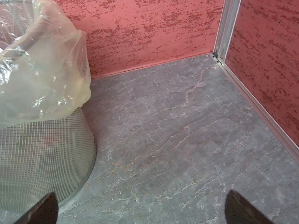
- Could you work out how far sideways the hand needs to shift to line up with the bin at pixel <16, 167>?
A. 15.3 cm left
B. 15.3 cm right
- A
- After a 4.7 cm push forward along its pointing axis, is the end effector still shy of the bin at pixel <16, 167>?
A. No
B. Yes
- B
